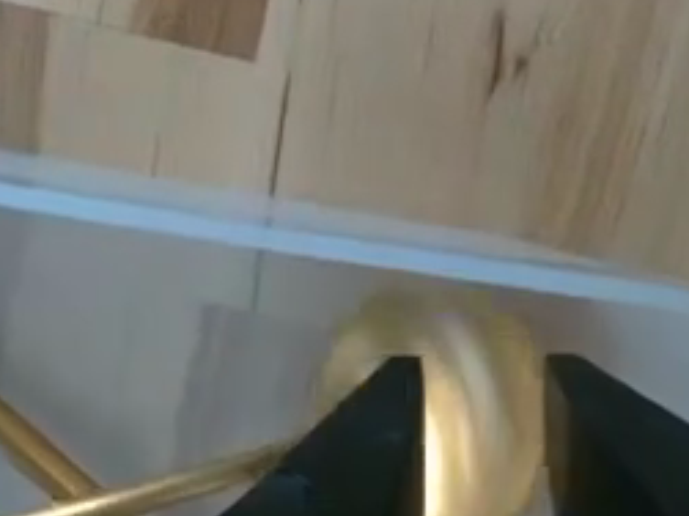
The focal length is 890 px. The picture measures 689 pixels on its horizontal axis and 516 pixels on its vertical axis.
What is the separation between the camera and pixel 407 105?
0.144m

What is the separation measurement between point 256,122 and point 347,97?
0.61 inches

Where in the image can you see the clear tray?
(75, 292)

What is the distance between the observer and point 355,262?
0.148 m

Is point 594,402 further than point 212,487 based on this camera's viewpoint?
No

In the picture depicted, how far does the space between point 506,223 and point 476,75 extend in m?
0.025

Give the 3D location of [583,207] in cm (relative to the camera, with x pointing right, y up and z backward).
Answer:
(3.9, 0.8, -14.3)

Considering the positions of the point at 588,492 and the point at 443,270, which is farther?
the point at 443,270

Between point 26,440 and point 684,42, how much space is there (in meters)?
0.129

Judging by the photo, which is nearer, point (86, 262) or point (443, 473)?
point (443, 473)

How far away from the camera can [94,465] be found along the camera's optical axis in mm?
160

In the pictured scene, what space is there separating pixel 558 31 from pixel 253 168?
0.178 ft

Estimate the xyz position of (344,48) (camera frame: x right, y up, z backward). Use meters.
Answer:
(0.000, 0.034, -0.144)

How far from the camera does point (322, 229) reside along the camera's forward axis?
0.149 metres

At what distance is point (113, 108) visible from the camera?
0.150m

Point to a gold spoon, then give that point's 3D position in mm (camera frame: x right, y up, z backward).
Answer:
[446, 415], at (15, -23, -130)

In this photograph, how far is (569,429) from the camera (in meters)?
0.089

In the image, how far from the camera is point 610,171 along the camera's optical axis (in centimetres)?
14.1

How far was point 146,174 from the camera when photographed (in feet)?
0.496
